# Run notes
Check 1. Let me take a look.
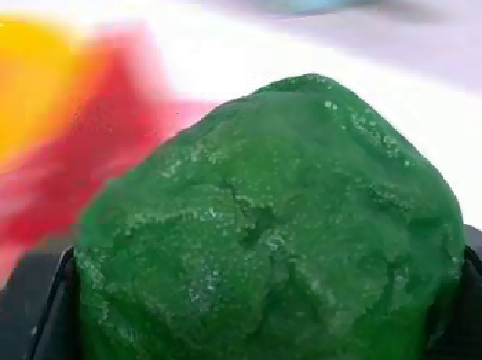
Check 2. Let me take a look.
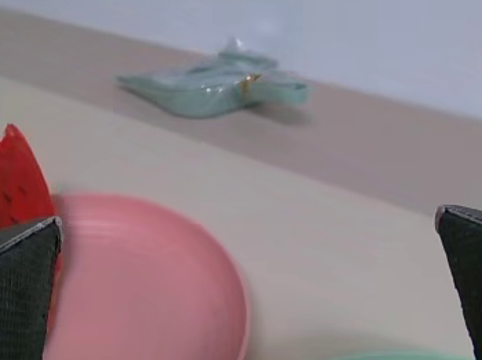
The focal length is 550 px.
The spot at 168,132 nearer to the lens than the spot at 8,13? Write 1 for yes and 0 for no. 1
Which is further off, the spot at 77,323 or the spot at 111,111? The spot at 111,111
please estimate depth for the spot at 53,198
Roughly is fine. About 35 centimeters
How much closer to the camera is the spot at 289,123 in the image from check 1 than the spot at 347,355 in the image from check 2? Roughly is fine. 19 centimeters
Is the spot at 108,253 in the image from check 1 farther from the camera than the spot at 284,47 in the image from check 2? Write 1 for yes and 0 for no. 0
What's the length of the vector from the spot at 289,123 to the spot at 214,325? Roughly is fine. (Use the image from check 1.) About 3 centimeters
